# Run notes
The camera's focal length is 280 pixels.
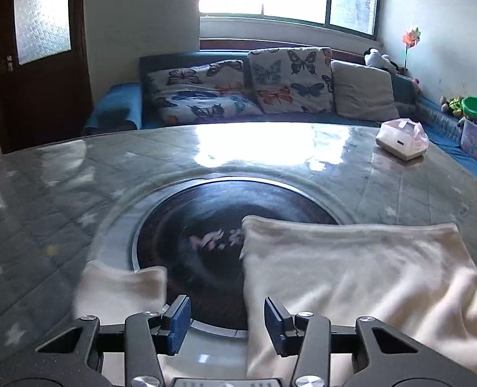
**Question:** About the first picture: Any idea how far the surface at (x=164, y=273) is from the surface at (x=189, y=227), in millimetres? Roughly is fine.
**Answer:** about 70 mm

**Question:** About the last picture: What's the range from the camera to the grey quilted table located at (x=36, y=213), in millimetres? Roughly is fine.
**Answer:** about 308 mm

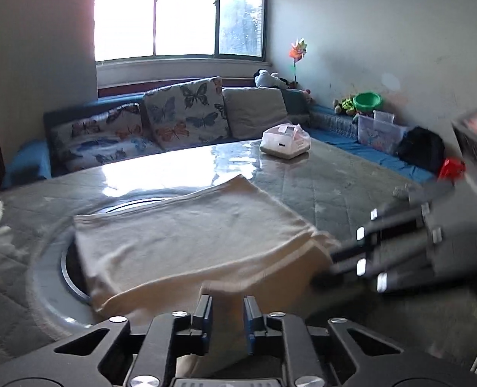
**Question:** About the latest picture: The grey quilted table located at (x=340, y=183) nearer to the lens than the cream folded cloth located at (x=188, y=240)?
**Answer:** no

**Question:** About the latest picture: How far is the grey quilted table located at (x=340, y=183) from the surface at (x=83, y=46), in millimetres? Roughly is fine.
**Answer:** about 1958 mm

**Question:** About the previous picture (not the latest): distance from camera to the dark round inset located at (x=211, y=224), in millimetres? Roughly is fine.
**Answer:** about 309 mm

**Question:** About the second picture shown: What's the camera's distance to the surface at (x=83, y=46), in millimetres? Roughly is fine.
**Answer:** about 1584 mm

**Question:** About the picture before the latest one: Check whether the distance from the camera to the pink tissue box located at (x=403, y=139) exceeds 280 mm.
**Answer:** yes

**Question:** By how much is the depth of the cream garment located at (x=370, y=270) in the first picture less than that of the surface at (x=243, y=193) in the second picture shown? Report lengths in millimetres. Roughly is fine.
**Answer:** 201 mm

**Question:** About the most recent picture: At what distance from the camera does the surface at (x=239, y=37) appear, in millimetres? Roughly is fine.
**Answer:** about 2957 mm

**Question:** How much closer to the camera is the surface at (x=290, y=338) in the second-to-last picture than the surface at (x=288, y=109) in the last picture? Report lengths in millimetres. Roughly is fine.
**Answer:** 2431 mm

